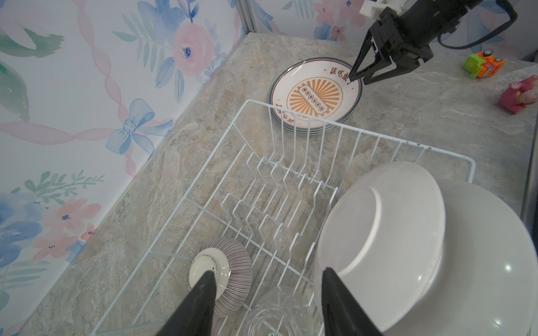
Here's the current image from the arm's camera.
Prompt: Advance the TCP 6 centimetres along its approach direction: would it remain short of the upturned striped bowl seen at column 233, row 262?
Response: yes

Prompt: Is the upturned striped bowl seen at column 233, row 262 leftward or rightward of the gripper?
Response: left

